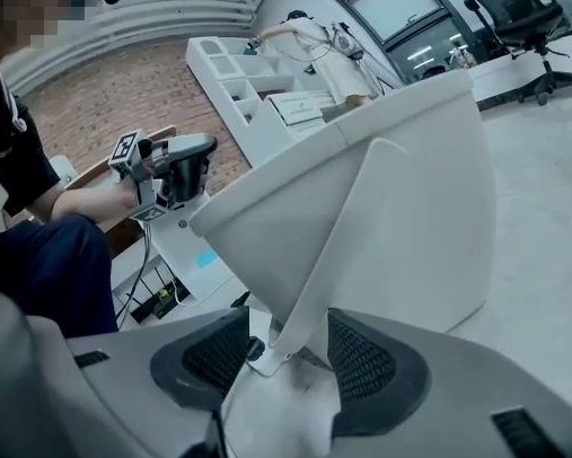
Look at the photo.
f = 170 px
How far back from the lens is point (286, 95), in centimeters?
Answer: approximately 97.5 cm
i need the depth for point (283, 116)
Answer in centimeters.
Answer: approximately 95.3 cm
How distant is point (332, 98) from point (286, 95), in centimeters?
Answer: approximately 59.2 cm
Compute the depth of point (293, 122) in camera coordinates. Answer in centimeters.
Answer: approximately 98.7 cm
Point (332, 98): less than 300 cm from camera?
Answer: yes
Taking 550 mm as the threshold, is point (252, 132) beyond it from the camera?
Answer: yes
